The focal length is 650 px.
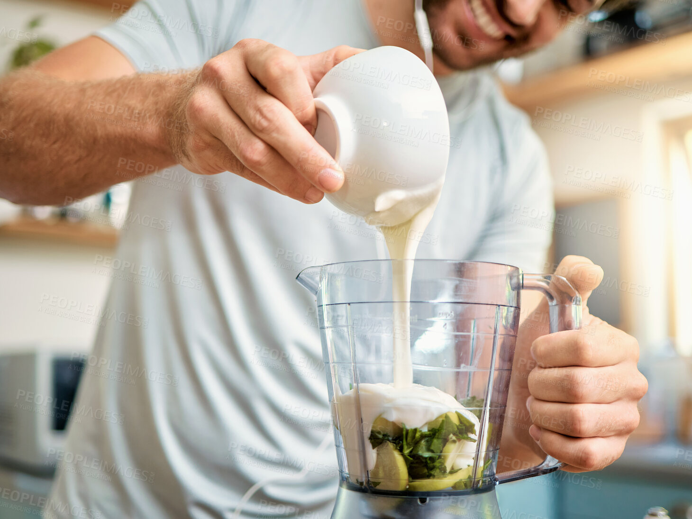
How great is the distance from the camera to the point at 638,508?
1.48 meters

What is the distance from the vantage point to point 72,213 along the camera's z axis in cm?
205

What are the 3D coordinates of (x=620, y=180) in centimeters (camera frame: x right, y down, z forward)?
(99, -29, 234)

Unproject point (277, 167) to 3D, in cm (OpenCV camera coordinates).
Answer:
(-5, -7, 51)

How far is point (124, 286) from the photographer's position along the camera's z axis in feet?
2.94

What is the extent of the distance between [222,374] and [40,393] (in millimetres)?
1152

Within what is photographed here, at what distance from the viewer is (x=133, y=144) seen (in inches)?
25.0

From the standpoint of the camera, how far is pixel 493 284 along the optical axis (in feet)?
1.58

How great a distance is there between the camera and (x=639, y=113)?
2.29m

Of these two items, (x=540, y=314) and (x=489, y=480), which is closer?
(x=489, y=480)

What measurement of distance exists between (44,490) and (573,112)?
2.15 m

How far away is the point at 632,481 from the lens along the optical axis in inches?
59.0

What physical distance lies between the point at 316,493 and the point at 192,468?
17 centimetres

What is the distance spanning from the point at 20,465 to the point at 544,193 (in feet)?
5.07

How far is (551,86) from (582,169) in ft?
1.10

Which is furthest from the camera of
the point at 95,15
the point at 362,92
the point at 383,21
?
the point at 95,15

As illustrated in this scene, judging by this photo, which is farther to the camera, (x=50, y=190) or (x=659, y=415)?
(x=659, y=415)

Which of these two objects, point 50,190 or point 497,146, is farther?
point 497,146

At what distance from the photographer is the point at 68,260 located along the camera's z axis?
208 cm

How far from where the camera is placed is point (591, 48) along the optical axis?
90.7 inches

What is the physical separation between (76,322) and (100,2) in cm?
102

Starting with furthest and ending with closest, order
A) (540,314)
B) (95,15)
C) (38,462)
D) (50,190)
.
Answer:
(95,15) > (38,462) > (50,190) > (540,314)

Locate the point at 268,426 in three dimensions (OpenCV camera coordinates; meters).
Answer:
(-0.10, 0.22, 0.85)
